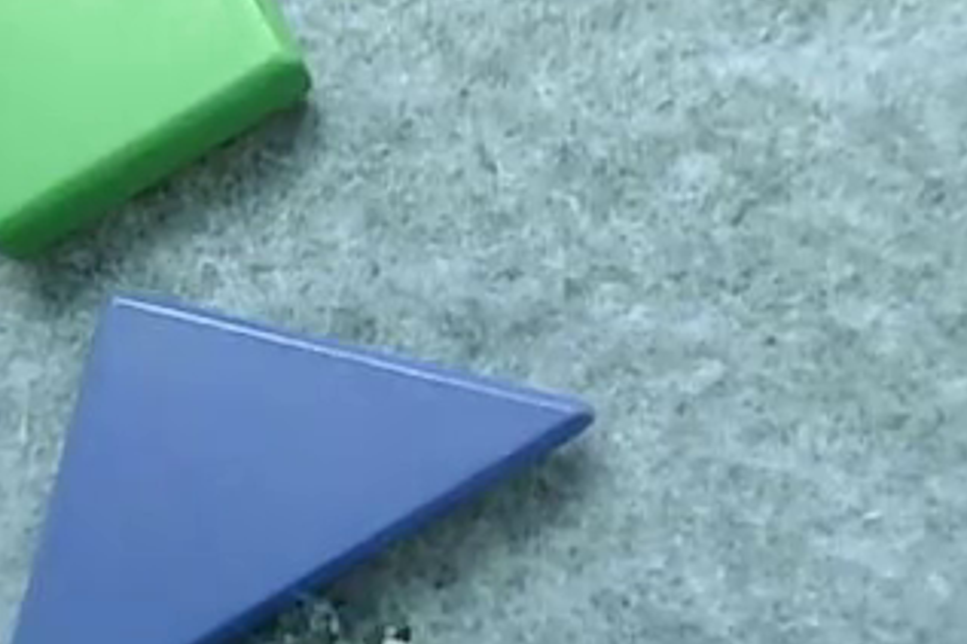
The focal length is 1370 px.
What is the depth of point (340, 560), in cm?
12.6
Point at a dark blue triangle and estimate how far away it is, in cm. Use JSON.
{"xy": [242, 499], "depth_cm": 12.7}
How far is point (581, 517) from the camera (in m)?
0.134
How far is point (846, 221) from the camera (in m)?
0.134
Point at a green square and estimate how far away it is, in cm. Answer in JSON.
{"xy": [77, 10], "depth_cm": 13.4}
